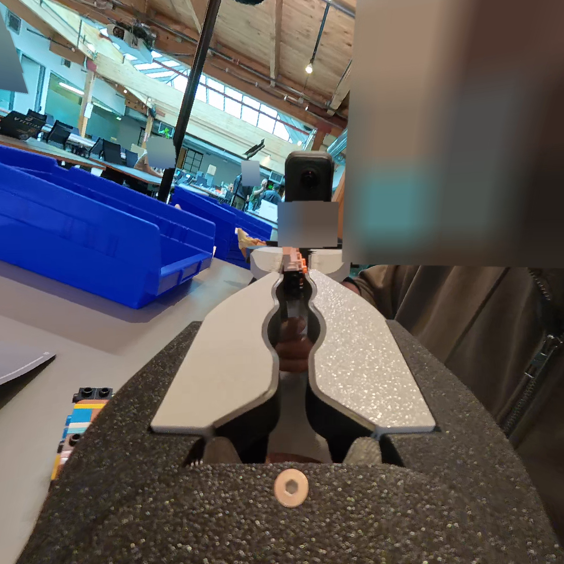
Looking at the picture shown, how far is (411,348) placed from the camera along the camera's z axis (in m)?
0.081

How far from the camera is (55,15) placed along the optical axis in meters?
5.419

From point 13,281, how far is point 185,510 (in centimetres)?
35.8

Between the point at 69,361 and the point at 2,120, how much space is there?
2.779 metres

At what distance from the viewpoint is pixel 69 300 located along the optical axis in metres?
0.302

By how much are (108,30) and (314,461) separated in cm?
686.0

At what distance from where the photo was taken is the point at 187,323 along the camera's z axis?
347mm

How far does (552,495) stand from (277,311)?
0.206 meters

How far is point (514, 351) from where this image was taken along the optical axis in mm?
200

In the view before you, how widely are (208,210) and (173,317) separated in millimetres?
615

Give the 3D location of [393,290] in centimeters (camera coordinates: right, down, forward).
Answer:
(16.1, 1.4, 40.1)

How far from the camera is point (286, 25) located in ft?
13.343

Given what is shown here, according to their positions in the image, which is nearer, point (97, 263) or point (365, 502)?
point (365, 502)

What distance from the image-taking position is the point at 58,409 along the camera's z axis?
0.594 feet

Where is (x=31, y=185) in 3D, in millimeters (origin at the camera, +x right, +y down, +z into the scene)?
(-247, -93, 297)

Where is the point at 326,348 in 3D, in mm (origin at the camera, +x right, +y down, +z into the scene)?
(13, 20, 82)

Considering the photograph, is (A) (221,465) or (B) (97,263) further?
(B) (97,263)

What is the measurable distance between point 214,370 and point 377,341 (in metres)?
0.048

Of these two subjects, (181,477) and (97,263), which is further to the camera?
(97,263)

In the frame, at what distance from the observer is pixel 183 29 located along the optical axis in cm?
499.5

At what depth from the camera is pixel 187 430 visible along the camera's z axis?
0.206 ft
